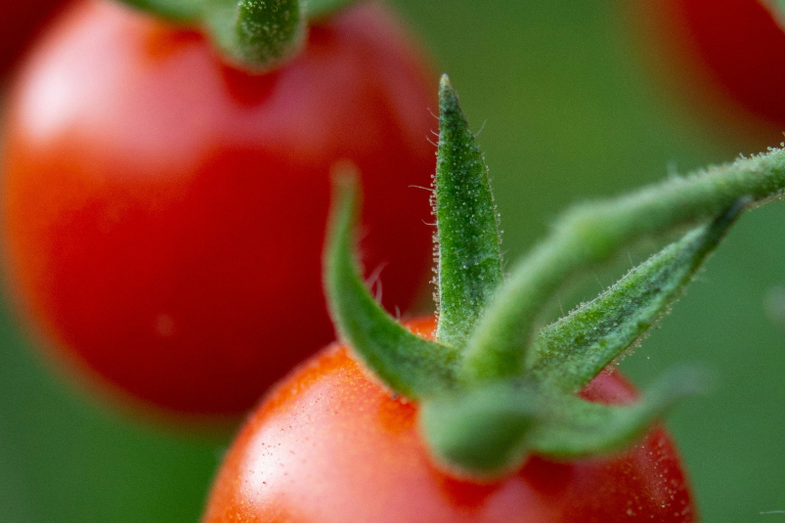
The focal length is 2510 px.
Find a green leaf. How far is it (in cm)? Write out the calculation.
Location: (462, 226)
Endpoints: (444, 76), (467, 337)
Size in the image = √((467 - 444)² + (337 - 76)²) = 262 px
Real size ≈ 1.4 cm
Distance = focal length · real size / size in the image = 2510 · 1.4 / 262 = 13.4 cm
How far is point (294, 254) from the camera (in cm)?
16.3
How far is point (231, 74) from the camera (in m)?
0.162
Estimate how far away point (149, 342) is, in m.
0.168
